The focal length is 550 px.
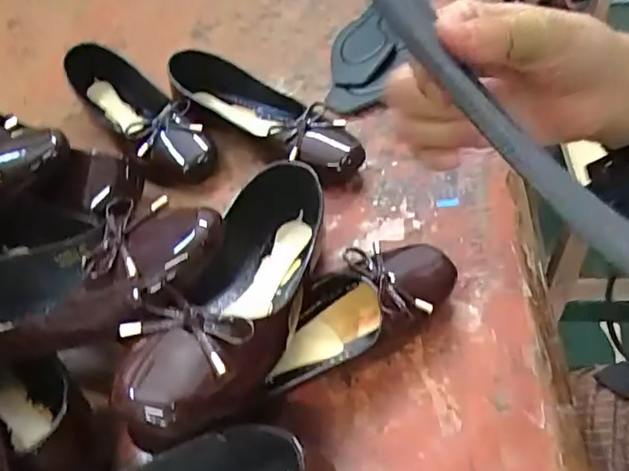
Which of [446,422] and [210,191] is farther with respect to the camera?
[210,191]

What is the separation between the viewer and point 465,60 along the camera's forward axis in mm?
216

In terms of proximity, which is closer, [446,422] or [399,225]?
[446,422]

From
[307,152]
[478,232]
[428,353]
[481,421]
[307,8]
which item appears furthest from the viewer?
[307,8]

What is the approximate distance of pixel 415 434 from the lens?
377mm

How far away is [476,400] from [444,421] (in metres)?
0.027

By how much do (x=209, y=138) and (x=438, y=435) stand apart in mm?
371

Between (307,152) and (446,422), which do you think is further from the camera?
(307,152)

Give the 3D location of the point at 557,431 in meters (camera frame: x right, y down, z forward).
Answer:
(0.161, 0.130, 0.364)

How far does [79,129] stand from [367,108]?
36.8 cm

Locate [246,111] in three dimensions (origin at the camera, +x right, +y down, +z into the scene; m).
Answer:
(-0.079, -0.143, 0.636)

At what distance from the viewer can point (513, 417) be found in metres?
0.371

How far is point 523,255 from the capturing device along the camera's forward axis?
460 millimetres

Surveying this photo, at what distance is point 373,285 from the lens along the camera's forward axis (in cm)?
40.9

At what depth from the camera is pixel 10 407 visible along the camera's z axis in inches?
16.36

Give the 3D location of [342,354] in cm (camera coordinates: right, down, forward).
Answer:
(2.1, 9.0, 41.4)

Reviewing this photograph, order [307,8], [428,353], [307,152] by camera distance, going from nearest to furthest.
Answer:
[428,353], [307,152], [307,8]

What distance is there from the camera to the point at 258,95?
0.626m

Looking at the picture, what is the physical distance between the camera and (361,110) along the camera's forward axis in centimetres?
61.7

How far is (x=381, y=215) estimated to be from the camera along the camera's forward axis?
1.685 ft

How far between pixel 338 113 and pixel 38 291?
364 millimetres

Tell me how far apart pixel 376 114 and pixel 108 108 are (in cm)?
32.7

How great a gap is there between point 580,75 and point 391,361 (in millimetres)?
240
